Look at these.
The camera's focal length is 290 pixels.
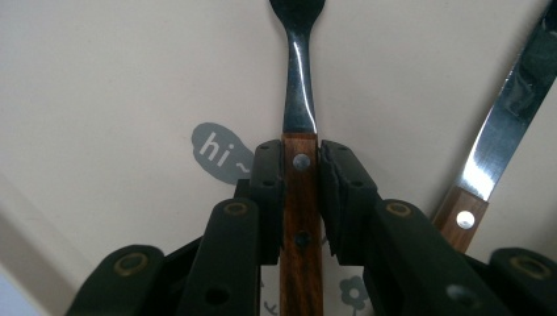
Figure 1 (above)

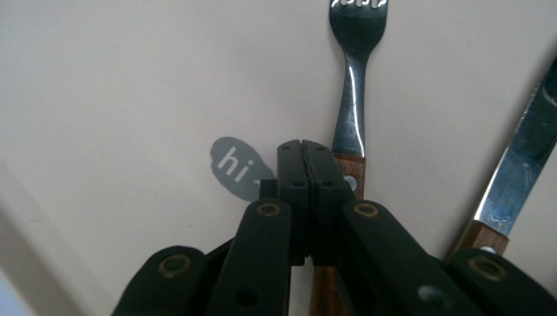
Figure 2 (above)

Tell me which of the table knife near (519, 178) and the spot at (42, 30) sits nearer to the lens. the table knife near (519, 178)
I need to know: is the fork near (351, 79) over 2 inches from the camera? yes
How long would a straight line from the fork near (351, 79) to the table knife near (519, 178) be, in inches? 2.8 inches
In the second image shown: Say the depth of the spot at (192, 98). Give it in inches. 4.6 inches
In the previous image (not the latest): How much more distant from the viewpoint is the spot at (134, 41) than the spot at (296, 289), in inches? 1.1 inches
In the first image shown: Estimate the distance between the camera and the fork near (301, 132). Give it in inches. 3.8 inches
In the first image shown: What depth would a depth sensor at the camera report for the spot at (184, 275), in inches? 2.5 inches
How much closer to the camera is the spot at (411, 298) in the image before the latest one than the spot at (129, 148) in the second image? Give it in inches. 2.6 inches
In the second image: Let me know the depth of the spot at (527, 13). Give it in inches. 4.5 inches
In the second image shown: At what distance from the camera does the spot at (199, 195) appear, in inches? 4.4 inches
